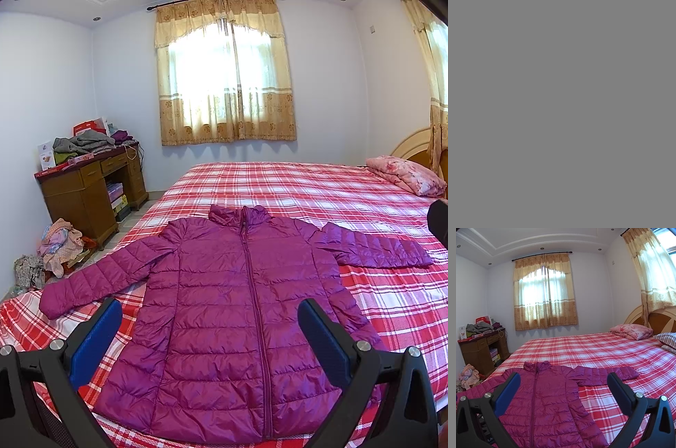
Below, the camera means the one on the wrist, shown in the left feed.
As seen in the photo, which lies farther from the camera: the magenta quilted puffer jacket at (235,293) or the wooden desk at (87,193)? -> the wooden desk
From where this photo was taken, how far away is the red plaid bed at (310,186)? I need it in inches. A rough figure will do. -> roughly 38 inches
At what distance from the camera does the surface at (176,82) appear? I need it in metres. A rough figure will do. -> roughly 1.89 metres
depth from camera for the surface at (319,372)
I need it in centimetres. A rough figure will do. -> roughly 23 centimetres
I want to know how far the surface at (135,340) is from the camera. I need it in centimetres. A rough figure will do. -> roughly 28 centimetres
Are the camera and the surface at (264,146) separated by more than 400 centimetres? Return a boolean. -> false
